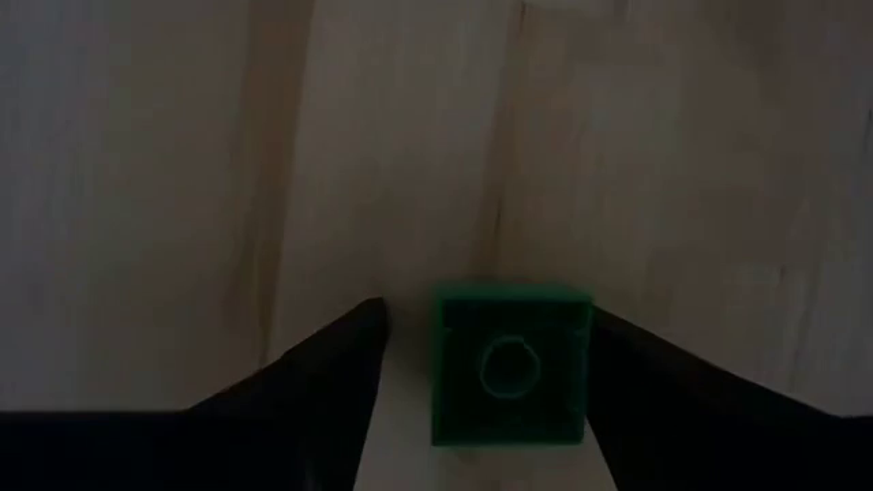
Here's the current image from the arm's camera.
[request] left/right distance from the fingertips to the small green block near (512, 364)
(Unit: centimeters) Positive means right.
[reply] 0.4
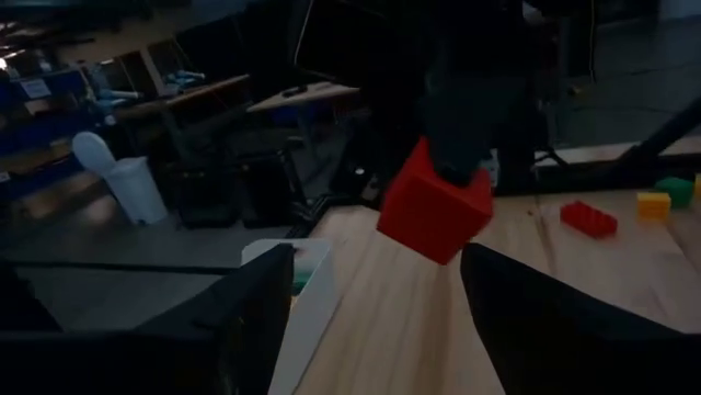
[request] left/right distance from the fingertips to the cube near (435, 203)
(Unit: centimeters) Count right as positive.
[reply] 1.7
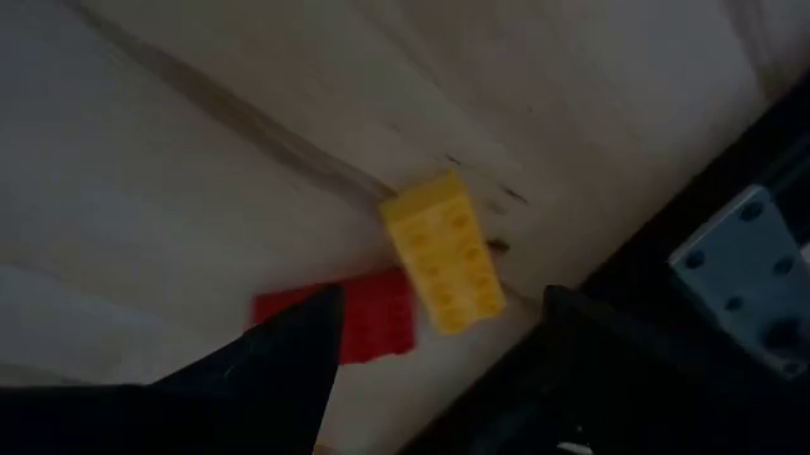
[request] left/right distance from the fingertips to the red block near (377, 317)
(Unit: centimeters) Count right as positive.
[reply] -2.4
